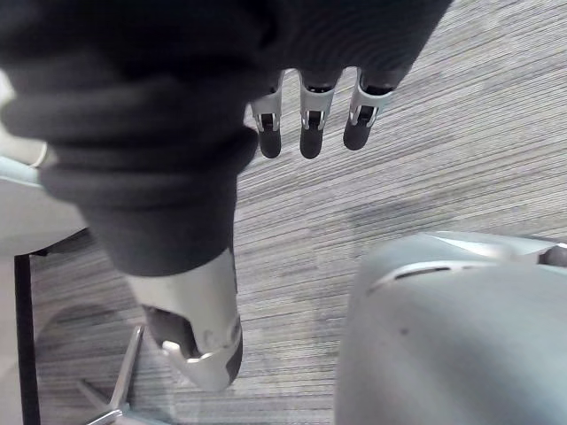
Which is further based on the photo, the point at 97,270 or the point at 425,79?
the point at 97,270

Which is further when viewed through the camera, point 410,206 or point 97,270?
point 97,270

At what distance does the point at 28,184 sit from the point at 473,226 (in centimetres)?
80.7

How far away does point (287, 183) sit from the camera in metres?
0.654

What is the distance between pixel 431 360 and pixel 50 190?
0.119 metres

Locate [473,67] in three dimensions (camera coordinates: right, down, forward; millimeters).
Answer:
(391, -300, 525)

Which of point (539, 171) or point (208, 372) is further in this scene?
point (539, 171)

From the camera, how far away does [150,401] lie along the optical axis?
0.721 m

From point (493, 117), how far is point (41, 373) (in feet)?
4.744

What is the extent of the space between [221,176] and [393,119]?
622 millimetres

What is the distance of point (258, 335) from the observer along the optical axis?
2.053 ft

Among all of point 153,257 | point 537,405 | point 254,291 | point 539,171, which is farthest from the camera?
point 254,291

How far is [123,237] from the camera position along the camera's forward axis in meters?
0.051

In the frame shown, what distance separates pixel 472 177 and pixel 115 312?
3.178ft

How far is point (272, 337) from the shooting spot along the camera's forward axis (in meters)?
0.611

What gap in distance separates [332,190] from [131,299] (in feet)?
2.151

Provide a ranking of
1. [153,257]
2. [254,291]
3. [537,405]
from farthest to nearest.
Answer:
[254,291] > [537,405] > [153,257]

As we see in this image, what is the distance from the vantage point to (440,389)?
4.64 inches

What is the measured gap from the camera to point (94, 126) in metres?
0.041

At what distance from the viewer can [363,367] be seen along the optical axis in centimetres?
11.4

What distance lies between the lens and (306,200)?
62.7cm

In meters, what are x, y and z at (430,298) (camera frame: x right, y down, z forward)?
(0.068, 0.034, 0.116)

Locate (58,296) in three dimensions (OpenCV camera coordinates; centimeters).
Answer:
(-73.6, 25.8, 92.5)
